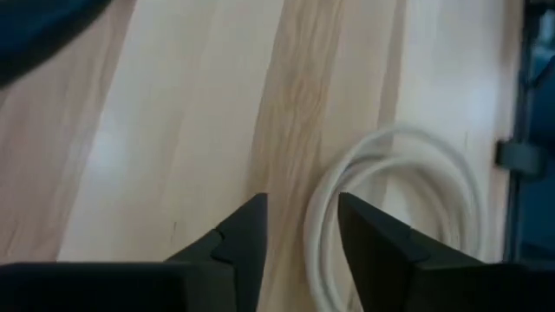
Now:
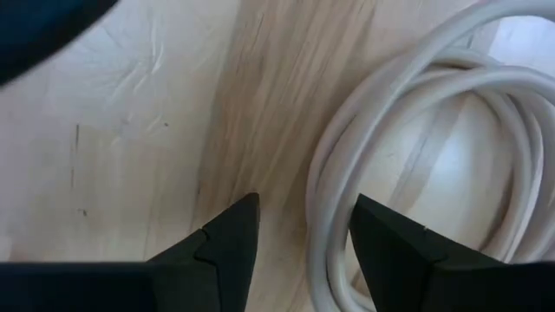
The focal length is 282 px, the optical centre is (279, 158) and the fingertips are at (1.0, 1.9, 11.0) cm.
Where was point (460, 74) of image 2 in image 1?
[377, 161]
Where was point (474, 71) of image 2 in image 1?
[383, 162]
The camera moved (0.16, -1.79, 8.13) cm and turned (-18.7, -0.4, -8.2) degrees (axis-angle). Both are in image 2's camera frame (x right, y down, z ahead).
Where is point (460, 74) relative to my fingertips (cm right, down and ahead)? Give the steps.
In image 1: (377, 161)
Lens distortion: small
Without the rotation = (377, 161) rotated by (18.7, 0.4, 8.2) degrees = (389, 81)
Disparity in x = 389 - 460 = -71 px
Pixels from centre = 389 - 279 = 110 px
Depth = (focal length * move right - pixels from centre * move ahead) / disparity = (282 * 0.16 - 110 * 8.13) / (-71) = (45.12 - 894.3) / (-71) = -849.18 / (-71) = 12.0 cm
Right of the camera ~ 7.8 cm
Down from the camera ~ -3.7 cm
From the fingertips = (right, down, depth) - fingertips = (7.8, -3.7, 12.0) - (1.0, 1.9, 11.0) = (6.8, -5.6, 1.0) cm
Between the fingers? no
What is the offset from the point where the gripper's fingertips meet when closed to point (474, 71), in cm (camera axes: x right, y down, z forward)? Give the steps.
In image 1: (383, 162)
Lens distortion: small
Without the rotation = (383, 162) rotated by (18.7, 0.4, 8.2) degrees = (395, 83)
Disparity in x = 395 - 474 = -79 px
Pixels from centre = 395 - 279 = 116 px
Depth = (focal length * move right - pixels from centre * move ahead) / disparity = (282 * 0.16 - 116 * 8.13) / (-79) = (45.12 - 943.08) / (-79) = -897.96 / (-79) = 11.4 cm
Right of the camera = (x - centre x) * depth / focal length = (474 - 279) * 11.4 / 282 = 7.9 cm
Down from the camera = (y - centre y) * depth / focal length = (71 - 158) * 11.4 / 282 = -3.5 cm
From the fingertips = (right, down, depth) - fingertips = (7.9, -3.5, 11.4) - (1.0, 1.9, 11.0) = (6.9, -5.4, 0.4) cm
Between the fingers? no
